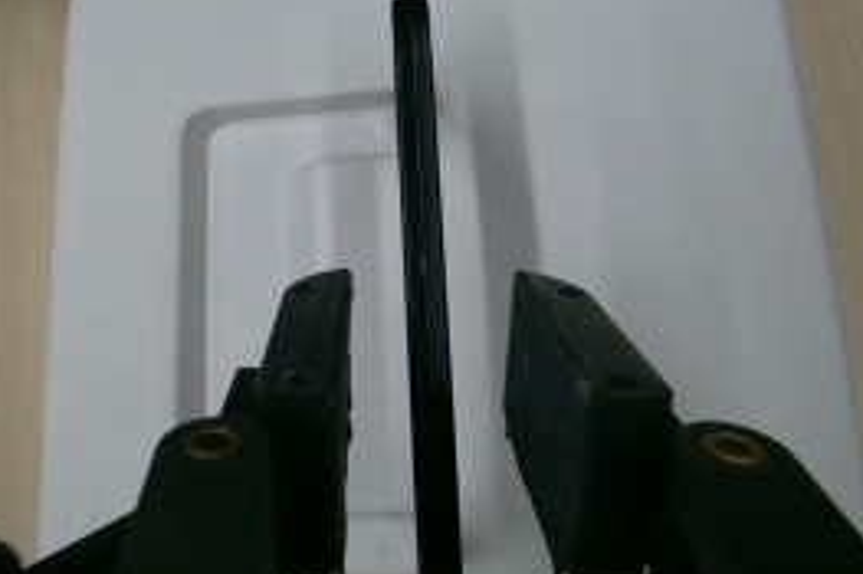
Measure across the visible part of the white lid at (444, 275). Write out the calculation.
Real span ≈ 17.0 cm
Edges: (54, 275), (831, 275)
Span in the image = 831 − 54 = 777 px
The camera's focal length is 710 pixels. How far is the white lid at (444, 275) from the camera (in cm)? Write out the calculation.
Depth = focal length × real span / span in the image = 710 × 17.0 / 777 = 15.5 cm
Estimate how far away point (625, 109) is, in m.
0.156
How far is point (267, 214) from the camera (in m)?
0.168
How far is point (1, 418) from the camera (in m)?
0.315
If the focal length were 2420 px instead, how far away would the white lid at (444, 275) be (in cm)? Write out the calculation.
Depth = focal length × real span / span in the image = 2420 × 17.0 / 777 = 52.9 cm
